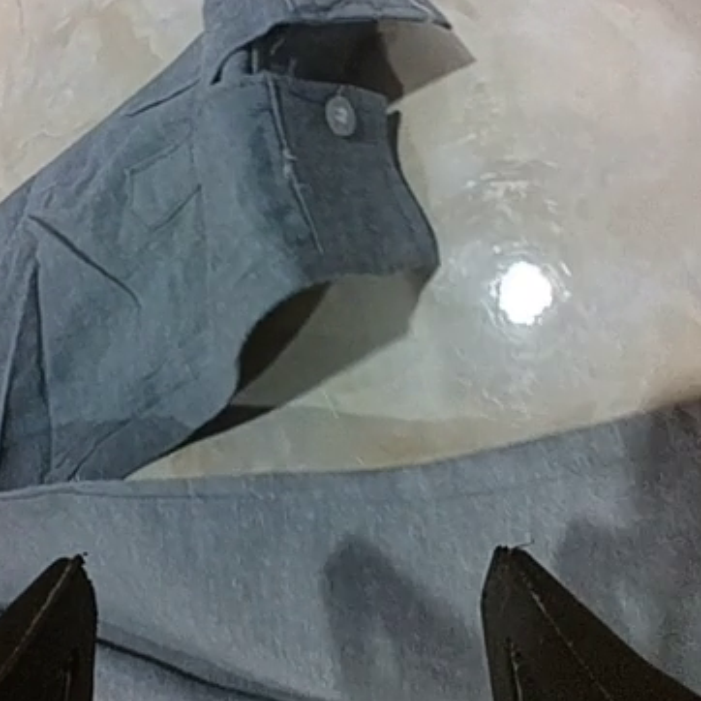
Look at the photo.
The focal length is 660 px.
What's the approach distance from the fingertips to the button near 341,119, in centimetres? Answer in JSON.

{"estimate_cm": 11.7}

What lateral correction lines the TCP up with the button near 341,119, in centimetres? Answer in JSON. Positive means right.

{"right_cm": 1.6}

